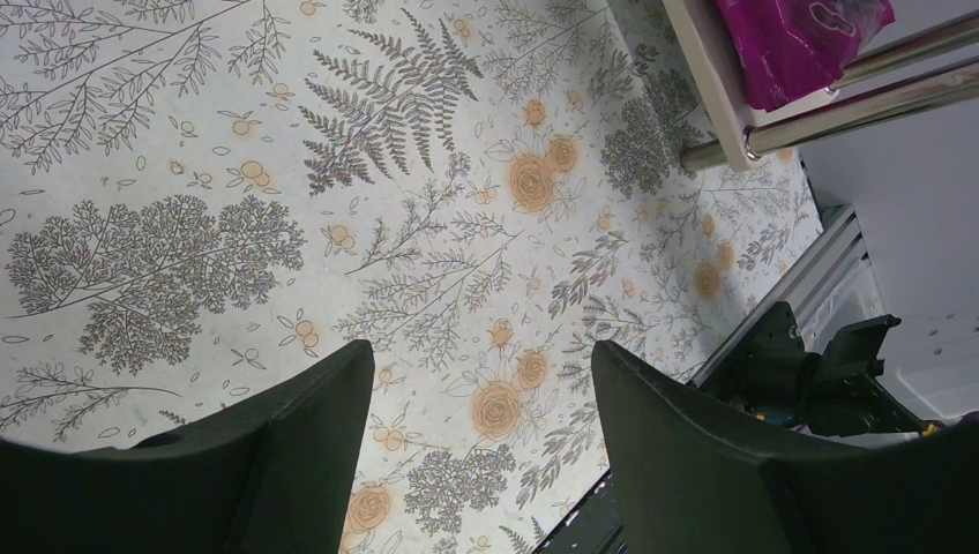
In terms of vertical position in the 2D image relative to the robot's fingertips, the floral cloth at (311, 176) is further up.
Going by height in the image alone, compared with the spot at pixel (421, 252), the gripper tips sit lower.
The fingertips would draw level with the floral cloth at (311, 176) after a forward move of 15.9cm.
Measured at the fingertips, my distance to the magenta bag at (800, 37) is 36.4cm.
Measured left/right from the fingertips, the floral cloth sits 10.7cm left.
